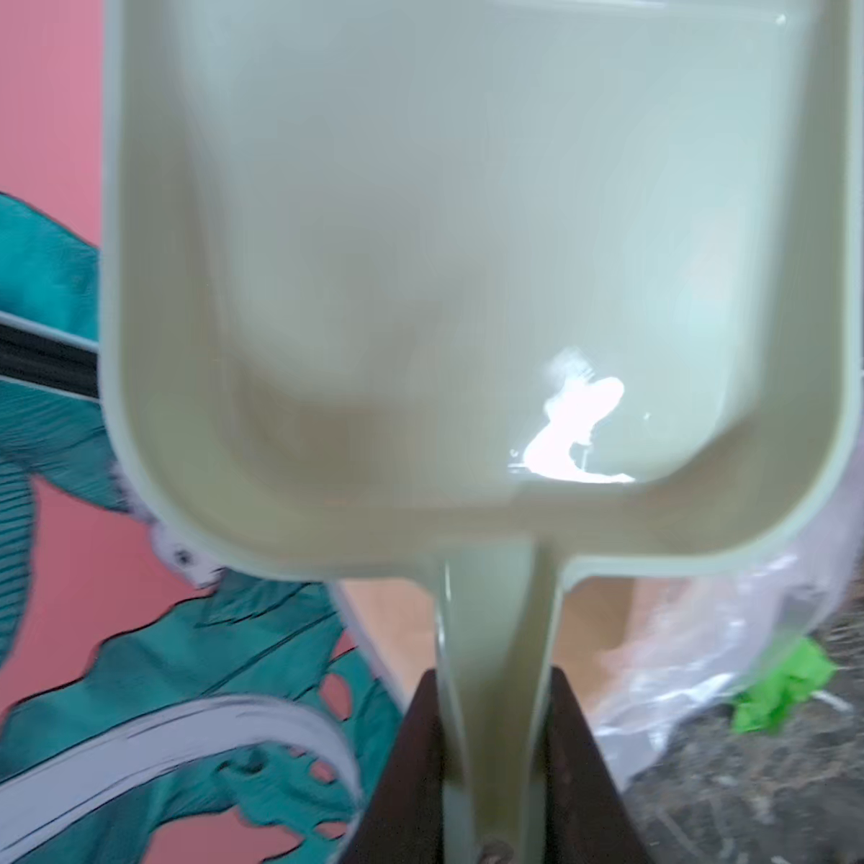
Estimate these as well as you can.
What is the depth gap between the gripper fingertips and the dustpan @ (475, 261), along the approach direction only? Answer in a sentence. The approach depth from the fingertips to the dustpan @ (475, 261) is about 38 millimetres.
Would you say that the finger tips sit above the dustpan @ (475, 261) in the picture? No.
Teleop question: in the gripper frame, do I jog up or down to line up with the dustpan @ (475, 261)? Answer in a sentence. In the end effector's frame, pointing straight at the dustpan @ (475, 261) requires the gripper to move up.
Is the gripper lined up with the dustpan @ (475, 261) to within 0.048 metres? No.
